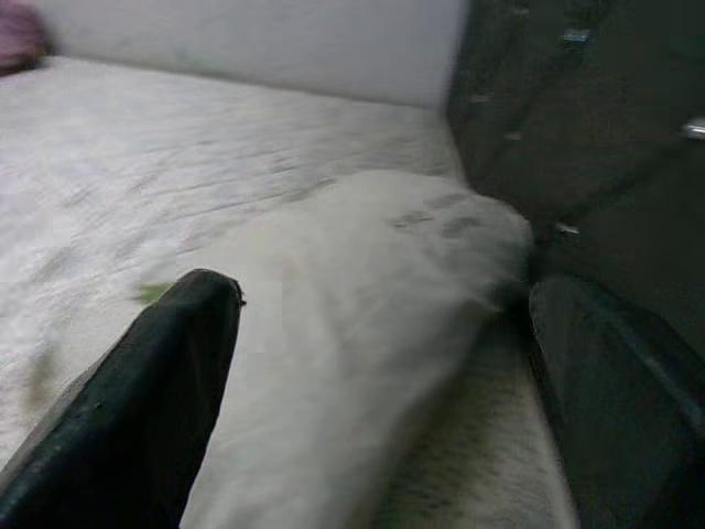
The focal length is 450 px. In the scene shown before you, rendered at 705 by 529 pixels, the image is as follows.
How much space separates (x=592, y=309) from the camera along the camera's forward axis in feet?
0.266

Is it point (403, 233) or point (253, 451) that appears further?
point (403, 233)

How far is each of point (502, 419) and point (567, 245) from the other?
21.3cm

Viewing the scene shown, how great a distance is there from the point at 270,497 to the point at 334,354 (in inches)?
4.40

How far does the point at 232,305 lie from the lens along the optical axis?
0.097 m

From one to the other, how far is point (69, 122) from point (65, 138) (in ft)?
0.315

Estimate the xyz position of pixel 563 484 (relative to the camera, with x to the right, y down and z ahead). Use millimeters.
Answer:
(208, 220, 450)

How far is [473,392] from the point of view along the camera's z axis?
533 mm

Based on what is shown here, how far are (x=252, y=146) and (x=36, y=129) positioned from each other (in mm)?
460

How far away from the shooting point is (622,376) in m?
0.072

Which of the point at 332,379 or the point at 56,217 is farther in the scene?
the point at 56,217

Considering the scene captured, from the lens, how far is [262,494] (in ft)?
0.987

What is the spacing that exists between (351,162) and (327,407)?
0.777 meters

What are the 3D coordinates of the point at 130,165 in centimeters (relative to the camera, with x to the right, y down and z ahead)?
(-44.6, -19.3, 89.8)

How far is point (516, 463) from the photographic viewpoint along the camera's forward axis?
0.464 m

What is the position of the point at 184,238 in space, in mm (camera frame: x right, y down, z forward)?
(-271, -38, 722)

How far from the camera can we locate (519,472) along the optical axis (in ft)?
1.497

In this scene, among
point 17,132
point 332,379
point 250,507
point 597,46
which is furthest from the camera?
point 17,132

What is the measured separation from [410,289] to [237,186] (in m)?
0.554

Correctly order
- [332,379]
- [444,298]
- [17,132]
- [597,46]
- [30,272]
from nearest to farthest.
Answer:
[332,379] < [444,298] < [597,46] < [30,272] < [17,132]

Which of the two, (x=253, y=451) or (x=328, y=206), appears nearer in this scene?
(x=253, y=451)

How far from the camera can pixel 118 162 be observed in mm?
900

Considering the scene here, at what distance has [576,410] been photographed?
86mm
